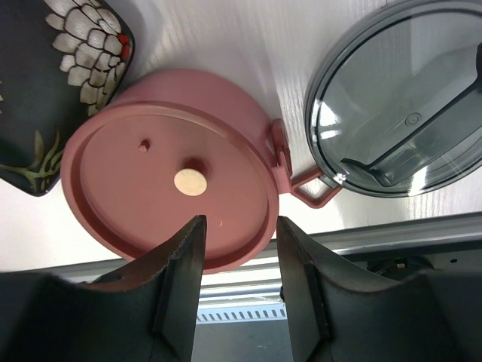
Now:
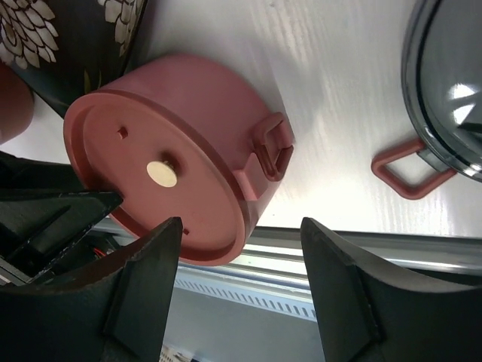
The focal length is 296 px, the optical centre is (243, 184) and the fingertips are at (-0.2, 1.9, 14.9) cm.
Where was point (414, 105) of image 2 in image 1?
[313, 144]
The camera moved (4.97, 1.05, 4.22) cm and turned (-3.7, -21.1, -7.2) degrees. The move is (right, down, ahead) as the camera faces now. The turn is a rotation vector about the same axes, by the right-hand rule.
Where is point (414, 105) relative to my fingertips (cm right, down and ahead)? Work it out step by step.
Match in image 1: (313, 144)
Lens distortion: small
With the camera's turn undone = (313, 144) rotated by (3.7, 21.1, 7.2) degrees = (454, 134)
Parallax in x = 454 − 414 = 40 px
Pixels from centre = 454 − 243 = 211 px
Depth = (focal length × move right − pixels from centre × move ahead) / parallax = (296 × 4.97 − 211 × 4.22) / 40 = (1471.12 − 890.42) / 40 = 580.7 / 40 = 14.5 cm
Right of the camera = (x − centre x) × depth / focal length = (414 − 243) × 14.5 / 296 = 8.4 cm
Down from the camera = (y − centre y) × depth / focal length = (105 − 184) × 14.5 / 296 = -3.9 cm
Offset = (right, down, depth) − fingertips = (8.4, -3.9, 14.5) − (-0.2, 1.9, 14.9) = (8.6, -5.8, -0.4) cm
Would closing now pinch that exact spot? no
